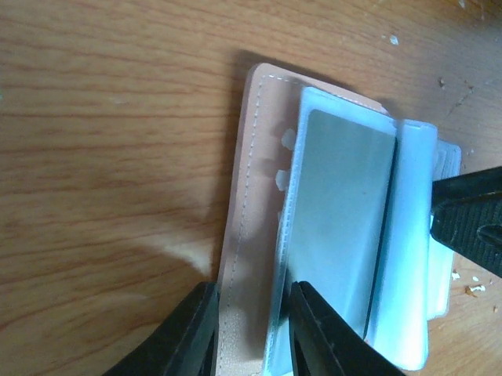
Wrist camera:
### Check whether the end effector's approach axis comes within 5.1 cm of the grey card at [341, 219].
Yes

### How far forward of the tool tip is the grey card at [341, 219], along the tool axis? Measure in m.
0.023 m

